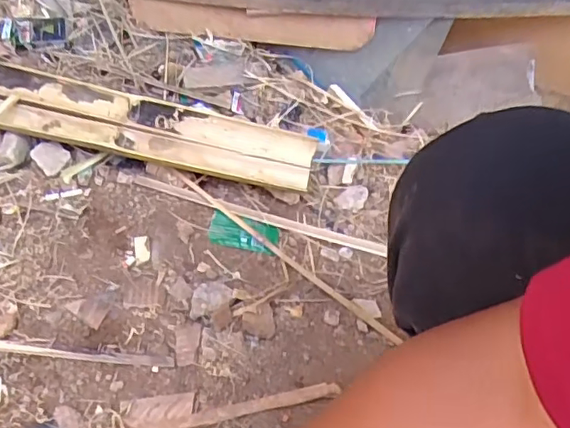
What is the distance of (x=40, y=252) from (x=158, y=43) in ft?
1.428

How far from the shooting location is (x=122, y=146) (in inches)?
33.24

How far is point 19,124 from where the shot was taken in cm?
85.0

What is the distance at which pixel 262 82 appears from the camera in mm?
955

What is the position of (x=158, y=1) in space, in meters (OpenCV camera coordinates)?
(-0.229, -0.384, 1.022)

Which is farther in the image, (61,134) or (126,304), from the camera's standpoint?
(61,134)

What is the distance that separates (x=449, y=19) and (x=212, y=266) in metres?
0.538

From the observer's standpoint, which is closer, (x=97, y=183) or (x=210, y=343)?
(x=210, y=343)

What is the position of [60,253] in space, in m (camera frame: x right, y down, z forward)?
(-0.309, 0.054, 0.757)

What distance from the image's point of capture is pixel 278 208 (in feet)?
2.783

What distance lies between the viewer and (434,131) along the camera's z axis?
0.979 m

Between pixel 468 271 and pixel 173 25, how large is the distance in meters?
0.861

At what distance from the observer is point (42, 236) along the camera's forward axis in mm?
765

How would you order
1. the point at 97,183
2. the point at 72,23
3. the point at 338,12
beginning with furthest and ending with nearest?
the point at 72,23 > the point at 338,12 > the point at 97,183

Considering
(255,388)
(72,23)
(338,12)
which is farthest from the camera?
(72,23)

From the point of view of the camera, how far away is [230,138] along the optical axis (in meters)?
0.856

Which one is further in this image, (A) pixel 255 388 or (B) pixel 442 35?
(B) pixel 442 35

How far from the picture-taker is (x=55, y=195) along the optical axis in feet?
2.685

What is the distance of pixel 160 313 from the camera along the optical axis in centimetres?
70.7

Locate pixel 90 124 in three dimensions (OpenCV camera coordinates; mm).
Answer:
(-300, -138, 858)

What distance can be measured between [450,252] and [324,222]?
0.526 metres

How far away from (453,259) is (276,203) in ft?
1.775

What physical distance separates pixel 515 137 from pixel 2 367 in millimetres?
617
